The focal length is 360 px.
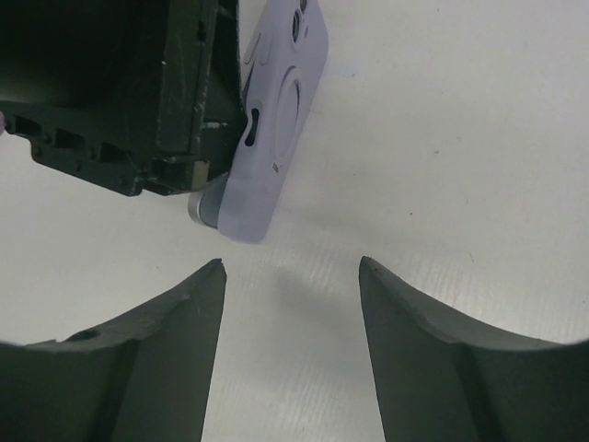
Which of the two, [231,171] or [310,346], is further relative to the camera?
[310,346]

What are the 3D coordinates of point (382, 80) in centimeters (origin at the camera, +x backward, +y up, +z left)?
(-23.9, 9.7, -5.8)

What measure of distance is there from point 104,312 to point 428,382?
9.23 inches

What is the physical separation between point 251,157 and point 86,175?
0.258ft

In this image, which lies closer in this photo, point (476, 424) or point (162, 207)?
point (476, 424)

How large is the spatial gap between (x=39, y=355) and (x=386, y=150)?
21.8 centimetres

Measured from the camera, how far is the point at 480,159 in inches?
8.65

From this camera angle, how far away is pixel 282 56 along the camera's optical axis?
7.21 inches

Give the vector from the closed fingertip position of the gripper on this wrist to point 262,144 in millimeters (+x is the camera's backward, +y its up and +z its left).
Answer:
(-30, 58, 15)

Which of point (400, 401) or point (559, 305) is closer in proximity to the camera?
point (400, 401)

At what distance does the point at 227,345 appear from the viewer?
226 millimetres

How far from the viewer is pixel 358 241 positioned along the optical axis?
22.4cm

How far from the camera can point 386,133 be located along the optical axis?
0.762ft

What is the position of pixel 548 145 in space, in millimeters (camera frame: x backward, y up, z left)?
(-214, 48, -153)

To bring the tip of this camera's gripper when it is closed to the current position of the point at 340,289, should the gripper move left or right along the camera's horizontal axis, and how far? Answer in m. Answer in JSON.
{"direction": "right", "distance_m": 0.029}

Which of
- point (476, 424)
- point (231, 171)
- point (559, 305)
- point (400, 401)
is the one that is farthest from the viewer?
point (559, 305)

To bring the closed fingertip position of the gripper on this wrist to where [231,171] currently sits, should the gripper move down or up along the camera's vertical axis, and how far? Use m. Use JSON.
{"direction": "up", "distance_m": 0.044}

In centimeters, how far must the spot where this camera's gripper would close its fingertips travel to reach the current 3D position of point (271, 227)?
8.8

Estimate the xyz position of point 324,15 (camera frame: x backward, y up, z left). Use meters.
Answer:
(-0.254, 0.150, -0.021)

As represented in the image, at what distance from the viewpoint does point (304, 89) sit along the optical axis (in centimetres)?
22.3

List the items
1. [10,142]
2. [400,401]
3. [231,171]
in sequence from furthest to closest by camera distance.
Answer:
[10,142], [231,171], [400,401]

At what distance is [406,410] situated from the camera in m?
0.088

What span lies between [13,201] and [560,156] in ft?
1.244

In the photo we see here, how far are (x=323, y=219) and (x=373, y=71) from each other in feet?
0.349

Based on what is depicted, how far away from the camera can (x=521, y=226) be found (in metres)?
0.210

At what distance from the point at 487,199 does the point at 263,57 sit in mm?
153

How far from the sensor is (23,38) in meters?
0.076
